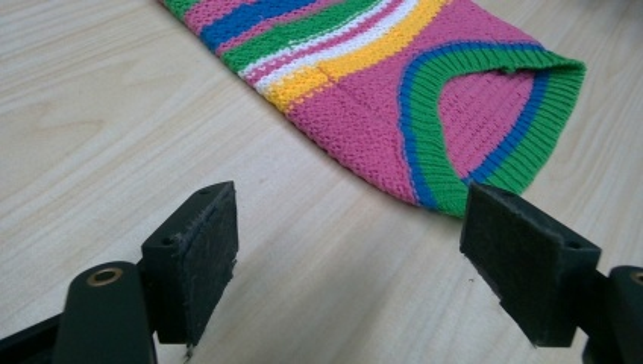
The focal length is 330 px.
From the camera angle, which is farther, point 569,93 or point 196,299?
point 569,93

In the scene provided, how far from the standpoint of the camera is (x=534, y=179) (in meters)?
0.17

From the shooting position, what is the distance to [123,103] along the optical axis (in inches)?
5.67

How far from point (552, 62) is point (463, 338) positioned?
0.554 feet

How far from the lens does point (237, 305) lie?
0.373 ft

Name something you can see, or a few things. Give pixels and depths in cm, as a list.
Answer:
- hem (446, 114): 17.2 cm

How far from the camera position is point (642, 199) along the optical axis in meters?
0.17

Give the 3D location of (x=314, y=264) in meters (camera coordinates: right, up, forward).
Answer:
(-0.003, -0.031, 0.125)

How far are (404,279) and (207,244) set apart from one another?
0.08m

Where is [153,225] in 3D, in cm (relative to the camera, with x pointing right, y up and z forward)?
(-6.2, -1.6, 12.1)

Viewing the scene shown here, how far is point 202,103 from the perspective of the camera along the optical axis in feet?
0.50

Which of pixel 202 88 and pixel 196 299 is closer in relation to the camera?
pixel 196 299

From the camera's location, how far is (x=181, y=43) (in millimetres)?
167

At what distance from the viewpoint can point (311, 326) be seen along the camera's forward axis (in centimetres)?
11.5

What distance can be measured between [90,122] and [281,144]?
0.262 feet

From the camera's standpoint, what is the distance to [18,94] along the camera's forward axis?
137 mm

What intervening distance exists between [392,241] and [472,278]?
3.6 cm

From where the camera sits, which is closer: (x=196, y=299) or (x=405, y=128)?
(x=196, y=299)
